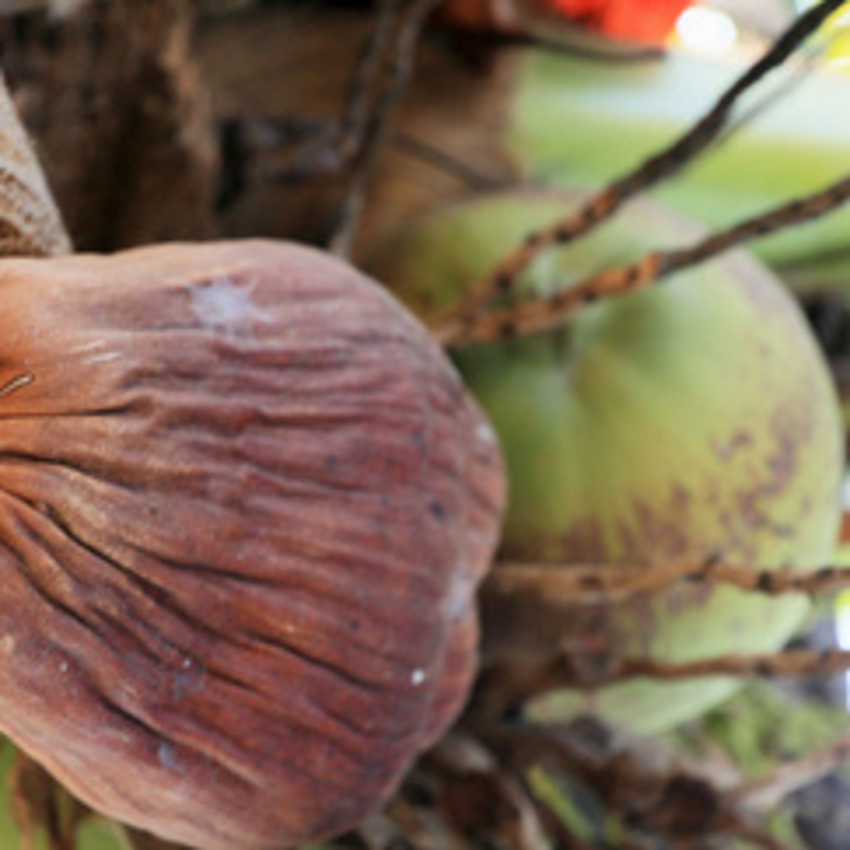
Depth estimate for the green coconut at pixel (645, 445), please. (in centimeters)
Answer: Around 83.6cm
